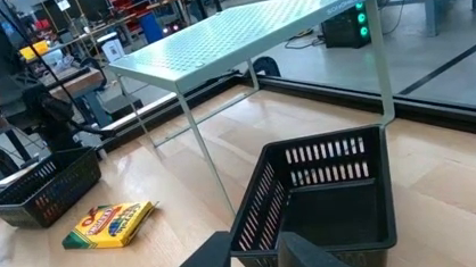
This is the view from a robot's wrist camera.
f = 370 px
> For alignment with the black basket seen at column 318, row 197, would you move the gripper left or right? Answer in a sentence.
In this image, the black basket seen at column 318, row 197 sits on the gripper's right.
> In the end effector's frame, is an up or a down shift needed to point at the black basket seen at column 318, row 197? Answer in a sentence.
To aim directly at the black basket seen at column 318, row 197, the end effector must shift, in its own frame, down.
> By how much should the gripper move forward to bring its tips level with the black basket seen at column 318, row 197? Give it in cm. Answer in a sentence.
The forward distance from the fingertips along the approach axis to the black basket seen at column 318, row 197 is 23.6 centimetres.
